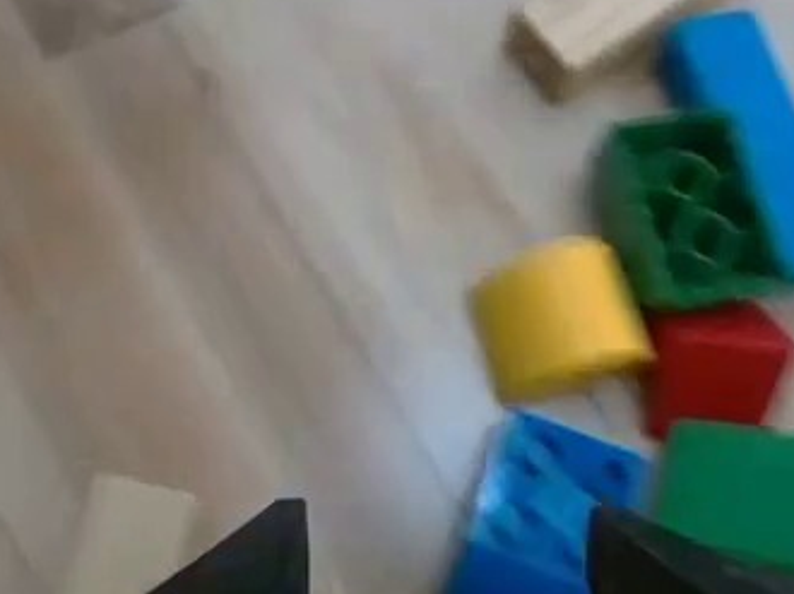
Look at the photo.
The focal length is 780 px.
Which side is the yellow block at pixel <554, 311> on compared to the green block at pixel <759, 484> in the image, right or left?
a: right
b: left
b: left

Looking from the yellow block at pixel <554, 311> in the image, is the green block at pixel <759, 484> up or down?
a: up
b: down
b: down

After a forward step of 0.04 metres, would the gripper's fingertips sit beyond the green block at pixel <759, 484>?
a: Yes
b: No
b: No

